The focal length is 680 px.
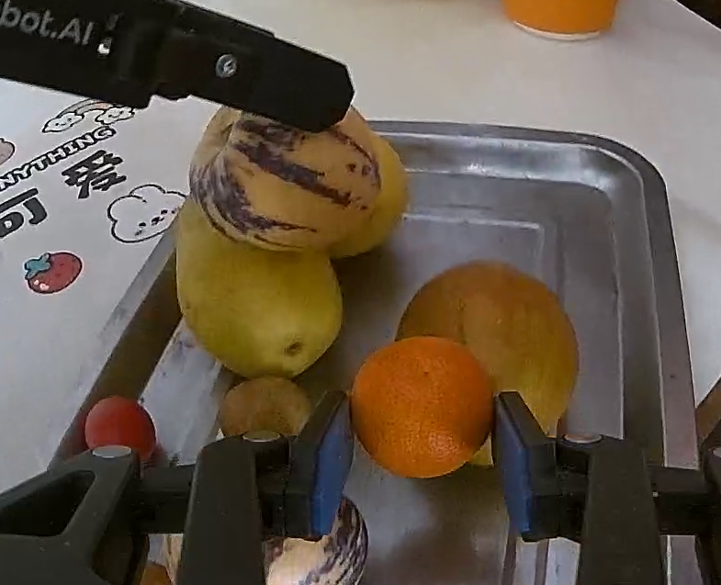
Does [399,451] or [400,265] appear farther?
[400,265]

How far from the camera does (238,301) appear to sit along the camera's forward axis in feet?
0.702

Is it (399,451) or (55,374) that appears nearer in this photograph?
(399,451)

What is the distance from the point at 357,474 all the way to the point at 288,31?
33.2cm

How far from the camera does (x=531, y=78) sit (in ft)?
1.253

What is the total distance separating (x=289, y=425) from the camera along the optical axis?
7.98 inches

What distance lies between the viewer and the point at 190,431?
22.4 centimetres

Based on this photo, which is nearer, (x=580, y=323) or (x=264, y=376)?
(x=264, y=376)

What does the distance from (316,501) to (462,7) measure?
434 millimetres

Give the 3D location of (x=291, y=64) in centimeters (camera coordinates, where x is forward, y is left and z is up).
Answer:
(12.8, 1.4, 4.4)

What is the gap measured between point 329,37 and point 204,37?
34.6 centimetres

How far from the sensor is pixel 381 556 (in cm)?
18.6

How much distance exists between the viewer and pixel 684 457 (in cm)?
17.3

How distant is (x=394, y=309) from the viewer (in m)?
0.255

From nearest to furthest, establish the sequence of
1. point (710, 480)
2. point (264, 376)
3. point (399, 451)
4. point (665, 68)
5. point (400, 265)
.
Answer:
point (710, 480)
point (399, 451)
point (264, 376)
point (400, 265)
point (665, 68)

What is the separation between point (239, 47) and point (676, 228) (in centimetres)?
22.8

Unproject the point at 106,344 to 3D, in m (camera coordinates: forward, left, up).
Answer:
(0.237, 0.092, -0.020)

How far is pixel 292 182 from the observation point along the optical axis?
0.175 meters

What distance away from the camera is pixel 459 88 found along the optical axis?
376 millimetres

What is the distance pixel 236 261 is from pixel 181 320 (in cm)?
6.0

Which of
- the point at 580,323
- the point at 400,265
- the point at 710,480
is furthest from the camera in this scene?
the point at 400,265

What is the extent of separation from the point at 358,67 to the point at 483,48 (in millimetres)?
82

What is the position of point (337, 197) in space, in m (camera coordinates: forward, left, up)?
(0.182, 0.006, 0.025)
